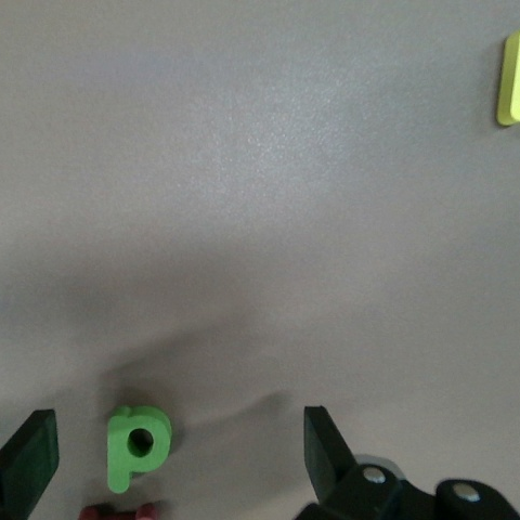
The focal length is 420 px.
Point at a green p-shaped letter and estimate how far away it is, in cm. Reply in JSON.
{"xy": [138, 430], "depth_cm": 16.8}
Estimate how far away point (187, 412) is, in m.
0.168
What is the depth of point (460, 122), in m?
0.158
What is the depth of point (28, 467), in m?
0.125
